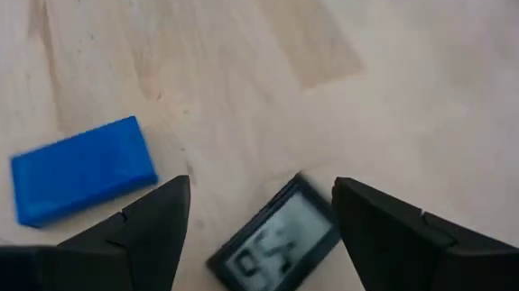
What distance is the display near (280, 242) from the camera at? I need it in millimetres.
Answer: ~132 millimetres
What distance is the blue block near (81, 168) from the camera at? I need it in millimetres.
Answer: ~136 millimetres
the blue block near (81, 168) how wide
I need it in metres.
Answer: ~0.035 metres
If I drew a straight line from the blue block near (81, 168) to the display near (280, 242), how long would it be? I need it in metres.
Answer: ~0.098 metres
